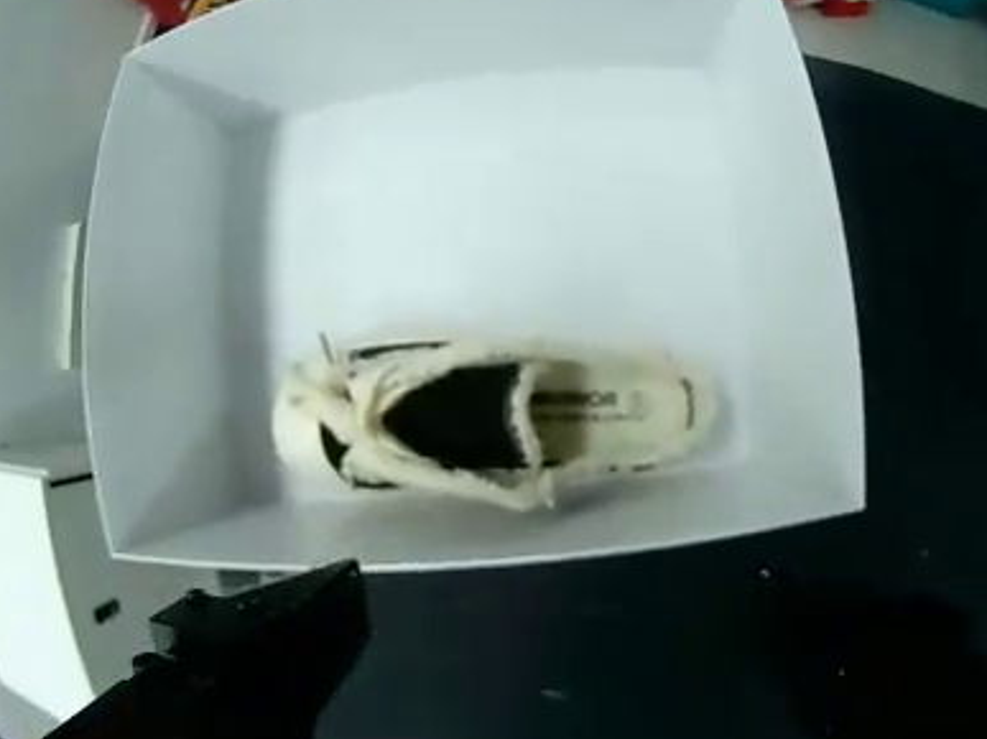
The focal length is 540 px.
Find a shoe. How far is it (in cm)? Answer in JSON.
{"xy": [493, 421], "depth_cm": 28.0}
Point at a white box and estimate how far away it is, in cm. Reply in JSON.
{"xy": [554, 138], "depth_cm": 33.9}
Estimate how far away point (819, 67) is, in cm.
34.4
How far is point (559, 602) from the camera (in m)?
0.345
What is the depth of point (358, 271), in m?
0.341
